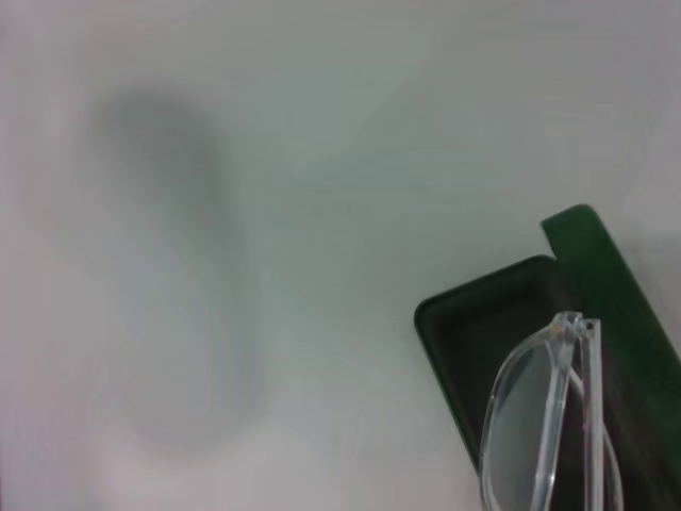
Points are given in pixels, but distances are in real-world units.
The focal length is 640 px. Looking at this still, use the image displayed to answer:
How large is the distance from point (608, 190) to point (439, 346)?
101 millimetres

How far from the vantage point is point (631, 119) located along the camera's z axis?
0.291 metres

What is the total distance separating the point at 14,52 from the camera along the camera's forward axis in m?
0.346

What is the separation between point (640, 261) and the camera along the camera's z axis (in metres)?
0.273

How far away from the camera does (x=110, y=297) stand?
0.299 metres

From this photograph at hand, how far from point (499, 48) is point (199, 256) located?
0.173 meters

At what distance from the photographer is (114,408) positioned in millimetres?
285

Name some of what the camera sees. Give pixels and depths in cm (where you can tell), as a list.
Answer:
- upright lid (607,289)
- glasses (543,427)
- case (468,341): 26.9 cm

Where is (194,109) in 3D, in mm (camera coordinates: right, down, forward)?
(-76, -74, 322)

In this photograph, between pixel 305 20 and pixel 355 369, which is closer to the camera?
pixel 355 369

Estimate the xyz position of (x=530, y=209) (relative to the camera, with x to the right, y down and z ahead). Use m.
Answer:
(0.081, -0.021, 0.287)

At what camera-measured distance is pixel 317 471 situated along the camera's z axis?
0.269 m

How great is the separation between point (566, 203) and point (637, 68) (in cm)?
7.3

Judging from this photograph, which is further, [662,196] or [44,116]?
[44,116]

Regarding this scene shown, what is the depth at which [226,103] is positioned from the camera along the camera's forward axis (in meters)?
0.320

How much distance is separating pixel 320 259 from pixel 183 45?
137 mm

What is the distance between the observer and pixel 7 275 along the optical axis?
30.8 centimetres
